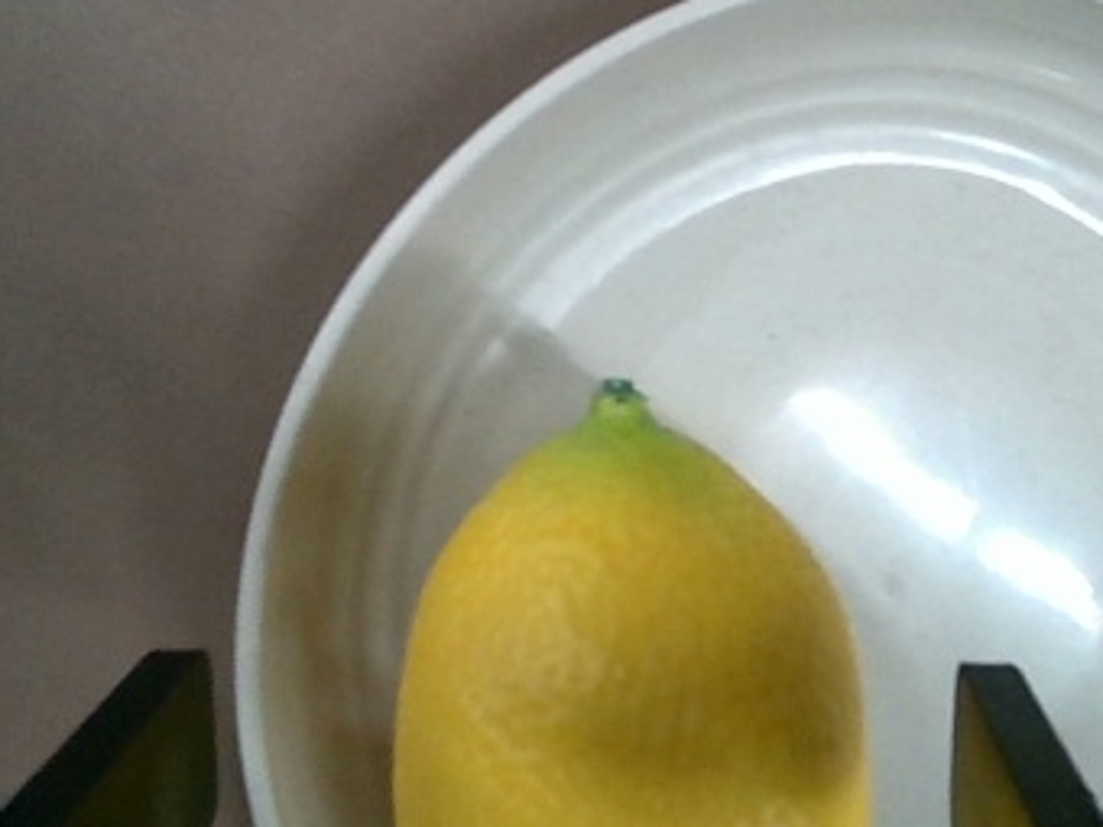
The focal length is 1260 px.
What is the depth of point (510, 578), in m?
0.150
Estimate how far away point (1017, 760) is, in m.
0.127
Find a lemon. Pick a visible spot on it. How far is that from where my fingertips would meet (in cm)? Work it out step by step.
Where the fingertips would meet: pixel (586, 722), depth ≈ 16.4 cm
Lemon: pixel (630, 711), depth ≈ 13.9 cm
Forward = object depth − fingertip depth = 13.9 − 16.4 = -2.5 cm
Right of the fingertips ≈ 0.7 cm
Down from the fingertips ≈ -1.1 cm
Total distance = √(forward² + right² + down²) = √((-2.5)² + 0.7² + (-1.1)²) = 2.8 cm
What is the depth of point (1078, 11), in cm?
18.4
